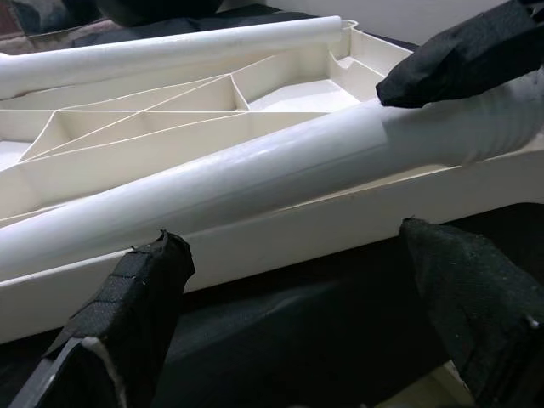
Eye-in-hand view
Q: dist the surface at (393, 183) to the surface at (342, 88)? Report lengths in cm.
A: 24.0 centimetres
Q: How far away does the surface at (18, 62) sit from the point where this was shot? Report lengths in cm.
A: 34.4 centimetres
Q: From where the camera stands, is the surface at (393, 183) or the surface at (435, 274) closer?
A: the surface at (435, 274)
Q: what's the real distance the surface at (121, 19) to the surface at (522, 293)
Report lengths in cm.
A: 95.6 centimetres
